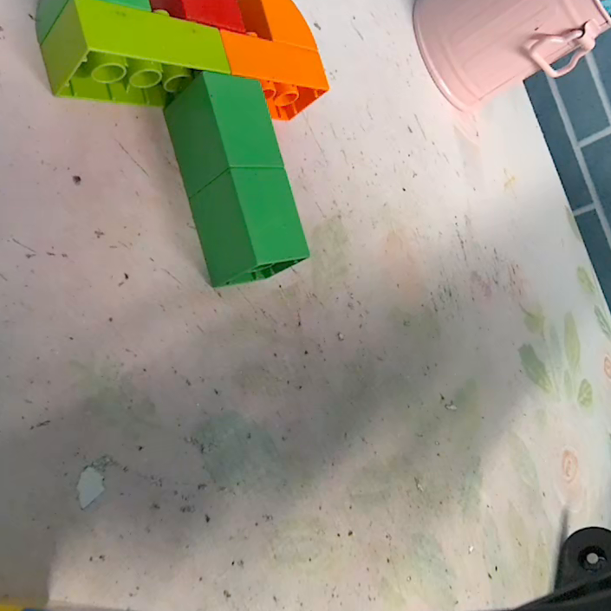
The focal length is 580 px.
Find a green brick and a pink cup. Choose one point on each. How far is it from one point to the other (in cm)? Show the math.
Green brick: pixel (251, 236), depth ≈ 23.7 cm
Pink cup: pixel (517, 12), depth ≈ 39.6 cm
Offset across the image ≈ 23.1 cm
Depth offset = 39.6 − 23.7 = 15.9 cm
Total distance = √(offset across the image² + depth offset²) = √(23.1² + 15.9²) = 28.0 cm
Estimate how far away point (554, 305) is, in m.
0.508
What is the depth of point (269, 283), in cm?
27.9
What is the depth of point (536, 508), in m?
0.410
